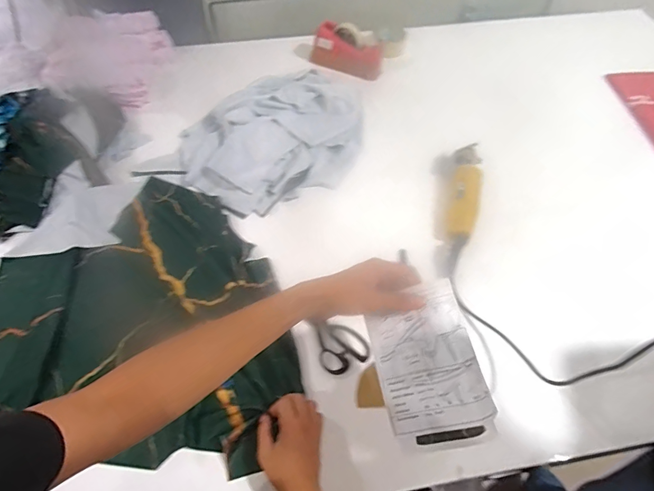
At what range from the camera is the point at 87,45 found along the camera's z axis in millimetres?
1040

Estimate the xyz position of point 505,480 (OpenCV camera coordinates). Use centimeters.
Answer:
(57.8, 76.1, 131.7)

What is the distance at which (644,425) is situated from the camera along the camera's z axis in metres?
0.629

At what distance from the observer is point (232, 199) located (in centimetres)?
85.0

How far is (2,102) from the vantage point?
82.0 centimetres

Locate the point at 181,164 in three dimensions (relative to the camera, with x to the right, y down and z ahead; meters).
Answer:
(-0.332, -0.185, 0.907)

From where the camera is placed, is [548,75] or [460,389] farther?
[548,75]

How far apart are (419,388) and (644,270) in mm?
598

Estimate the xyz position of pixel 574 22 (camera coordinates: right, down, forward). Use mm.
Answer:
(811, -730, 1337)

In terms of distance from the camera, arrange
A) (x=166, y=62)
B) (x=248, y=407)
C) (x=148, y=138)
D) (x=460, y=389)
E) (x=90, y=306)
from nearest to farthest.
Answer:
(x=460, y=389), (x=248, y=407), (x=90, y=306), (x=148, y=138), (x=166, y=62)

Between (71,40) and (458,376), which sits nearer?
(458,376)

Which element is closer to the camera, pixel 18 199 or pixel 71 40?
pixel 18 199

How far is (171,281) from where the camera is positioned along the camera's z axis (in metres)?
0.751

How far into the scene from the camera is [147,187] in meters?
0.864

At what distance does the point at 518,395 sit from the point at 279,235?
0.509 meters

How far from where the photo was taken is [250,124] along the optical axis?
2.875 ft

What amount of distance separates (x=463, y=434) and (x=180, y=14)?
1.238m

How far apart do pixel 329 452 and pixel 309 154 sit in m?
0.602

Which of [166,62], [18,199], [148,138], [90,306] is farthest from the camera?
[166,62]

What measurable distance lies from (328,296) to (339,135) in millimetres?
575

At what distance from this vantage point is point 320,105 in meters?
0.952

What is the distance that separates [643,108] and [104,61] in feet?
4.639

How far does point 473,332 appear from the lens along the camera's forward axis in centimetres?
69.7
